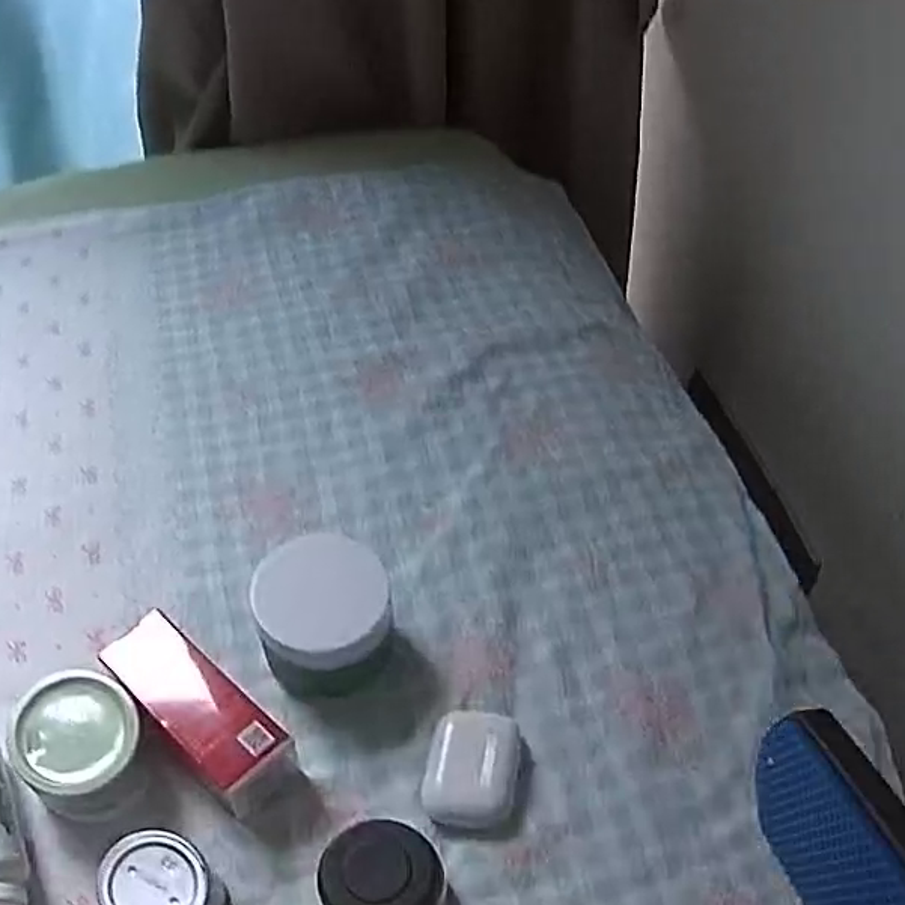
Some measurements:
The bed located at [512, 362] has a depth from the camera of 24 inches.
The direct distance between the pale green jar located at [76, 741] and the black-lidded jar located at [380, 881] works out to 6 inches.
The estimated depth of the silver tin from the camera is 14 inches.
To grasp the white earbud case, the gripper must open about 2 inches.
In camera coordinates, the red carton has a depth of 17 inches.
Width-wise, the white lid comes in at 3 inches.
